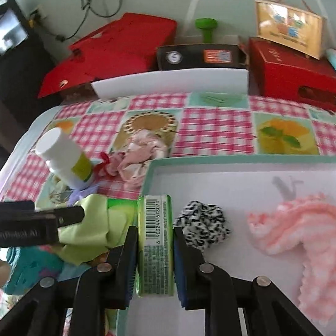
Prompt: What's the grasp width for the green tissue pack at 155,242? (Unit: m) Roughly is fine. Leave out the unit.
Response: 0.02

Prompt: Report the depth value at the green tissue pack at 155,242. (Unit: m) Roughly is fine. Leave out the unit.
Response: 0.10

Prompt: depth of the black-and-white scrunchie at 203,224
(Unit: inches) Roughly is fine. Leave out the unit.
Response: 7

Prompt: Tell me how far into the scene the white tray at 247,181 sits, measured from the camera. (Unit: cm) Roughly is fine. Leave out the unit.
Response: 22

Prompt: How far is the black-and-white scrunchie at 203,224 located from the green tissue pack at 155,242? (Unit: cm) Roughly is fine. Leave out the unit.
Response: 9

